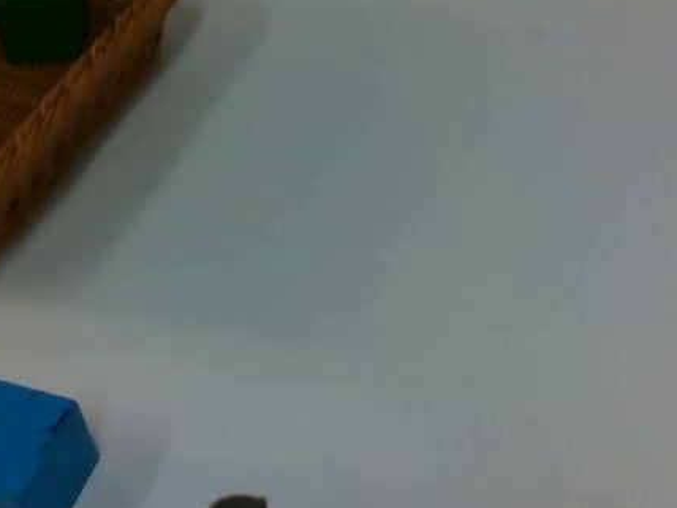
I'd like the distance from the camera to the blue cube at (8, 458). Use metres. 0.385 m
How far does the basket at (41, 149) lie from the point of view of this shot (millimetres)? 507 mm
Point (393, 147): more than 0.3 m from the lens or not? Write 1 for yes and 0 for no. 1
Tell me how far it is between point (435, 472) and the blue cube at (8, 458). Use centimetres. 18.4 cm
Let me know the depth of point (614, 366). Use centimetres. 46.9 cm
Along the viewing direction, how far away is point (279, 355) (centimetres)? 47.8 cm
